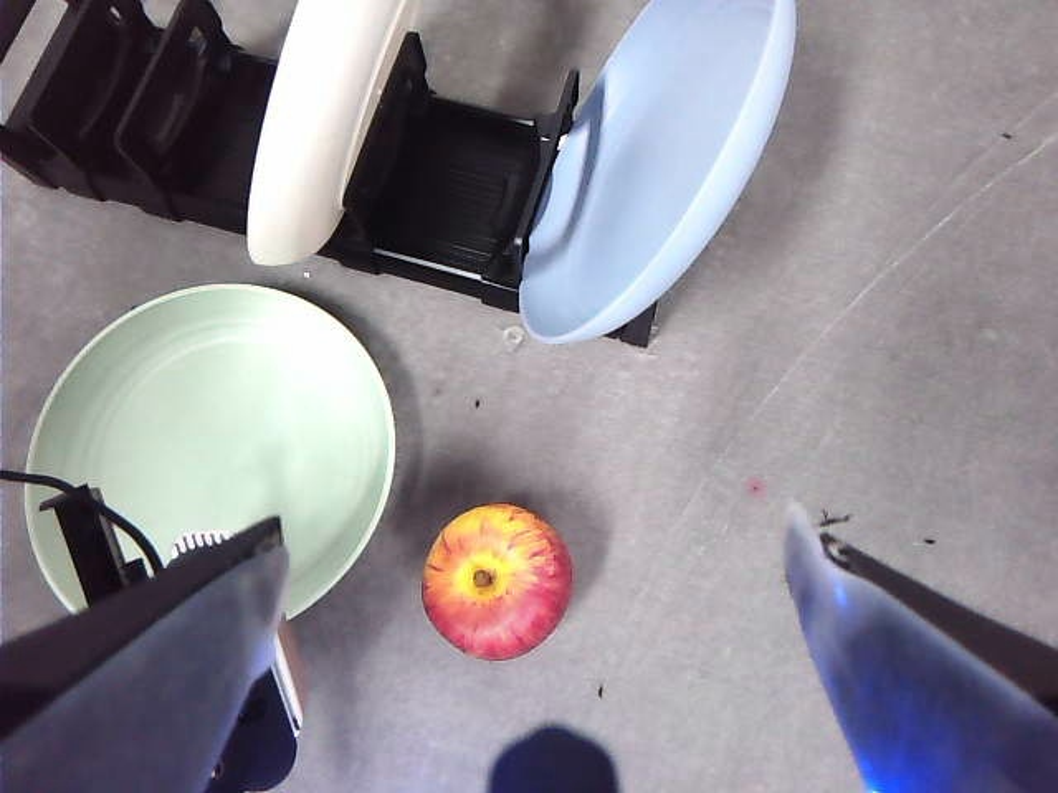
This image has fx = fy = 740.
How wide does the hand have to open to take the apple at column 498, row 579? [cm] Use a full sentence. Width-wise, the apple at column 498, row 579 comes in at 6.8cm.
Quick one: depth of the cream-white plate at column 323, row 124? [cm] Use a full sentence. The camera is separated from the cream-white plate at column 323, row 124 by 28.7cm.
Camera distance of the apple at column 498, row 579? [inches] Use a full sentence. The depth of the apple at column 498, row 579 is 13.3in.
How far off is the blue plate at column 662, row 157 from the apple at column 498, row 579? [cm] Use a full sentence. Measured in 3D, the distance from the apple at column 498, row 579 to the blue plate at column 662, row 157 is 21.8cm.
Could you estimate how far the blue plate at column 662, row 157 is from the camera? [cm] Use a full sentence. Looking through the camera, the blue plate at column 662, row 157 is about 36.8cm away.
